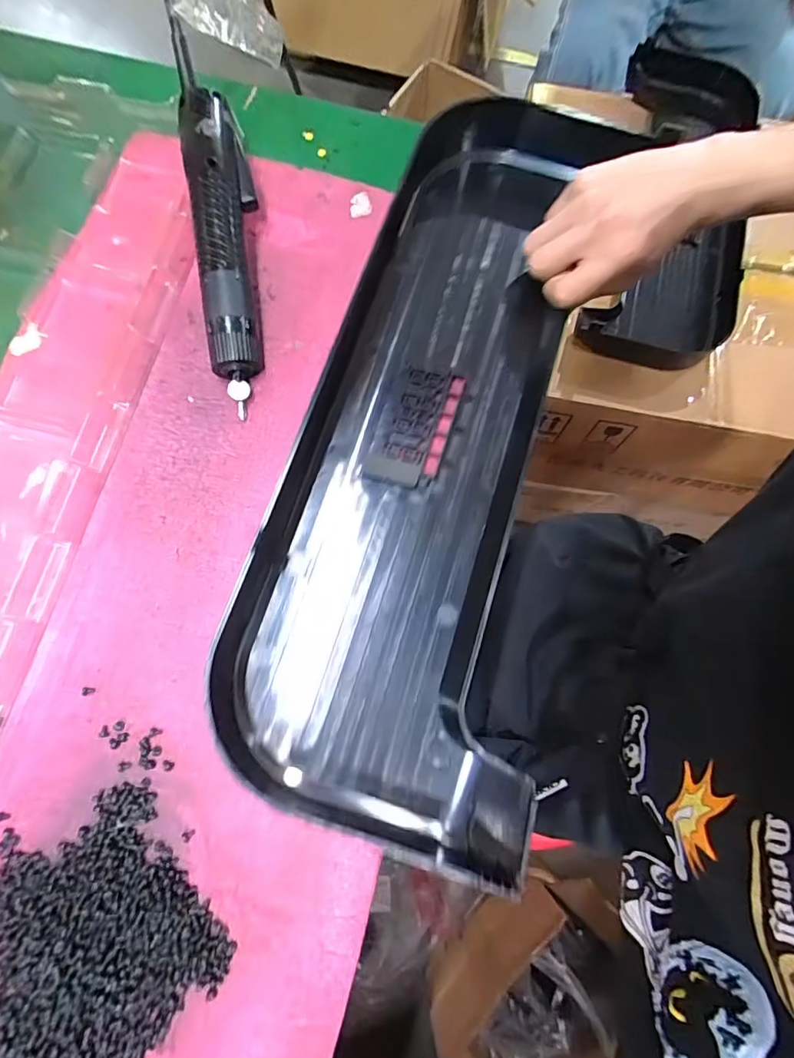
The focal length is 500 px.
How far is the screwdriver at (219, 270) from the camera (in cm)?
34.4
